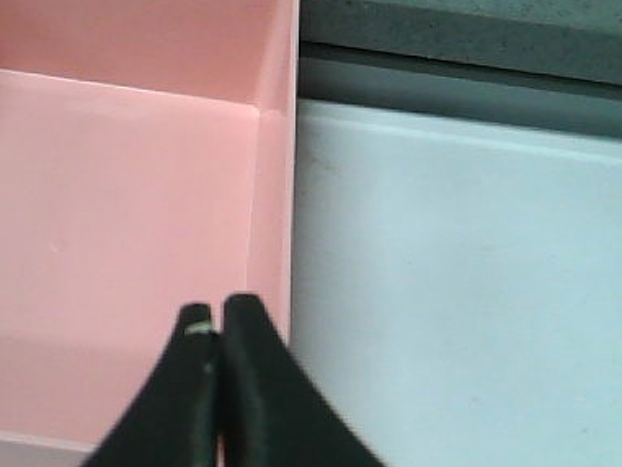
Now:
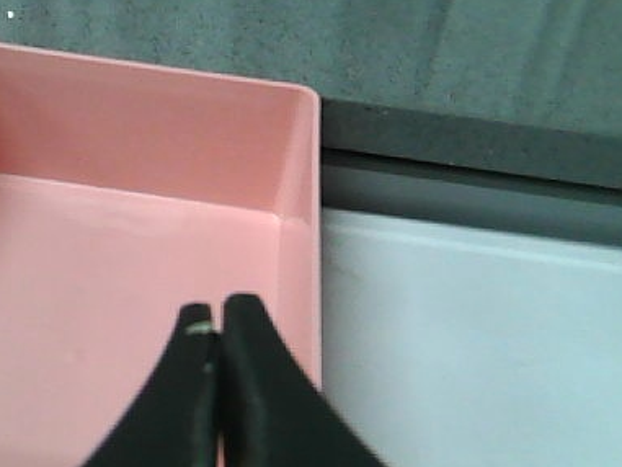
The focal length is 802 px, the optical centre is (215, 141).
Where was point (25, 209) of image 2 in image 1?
[3, 101]
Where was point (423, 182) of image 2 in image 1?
[401, 74]
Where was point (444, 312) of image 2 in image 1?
[416, 202]
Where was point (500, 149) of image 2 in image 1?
[478, 42]
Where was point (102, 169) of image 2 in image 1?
[80, 62]
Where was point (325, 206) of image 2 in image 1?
[301, 97]
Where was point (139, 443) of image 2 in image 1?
on the gripper
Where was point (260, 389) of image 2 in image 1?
on the gripper
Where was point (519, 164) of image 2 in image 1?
[497, 56]
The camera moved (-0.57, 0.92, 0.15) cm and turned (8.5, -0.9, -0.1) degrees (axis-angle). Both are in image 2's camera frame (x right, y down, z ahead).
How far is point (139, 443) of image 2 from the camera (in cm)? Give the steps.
In image 1: it moves with the camera, so can't triangulate
Depth by eye ≈ 7.7 cm
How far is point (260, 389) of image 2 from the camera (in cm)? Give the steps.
In image 1: it moves with the camera, so can't triangulate
Depth by eye ≈ 8.7 cm
